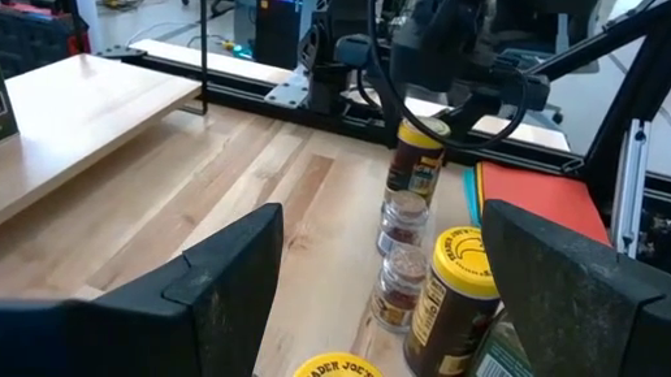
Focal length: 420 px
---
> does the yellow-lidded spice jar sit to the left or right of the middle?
right
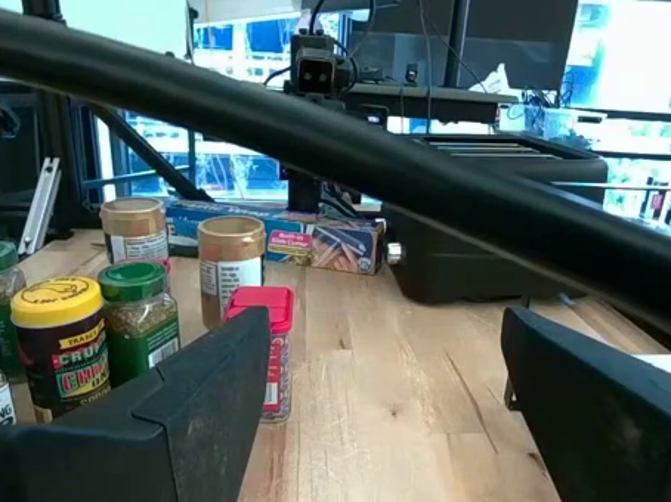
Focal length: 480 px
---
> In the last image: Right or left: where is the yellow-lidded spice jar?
left
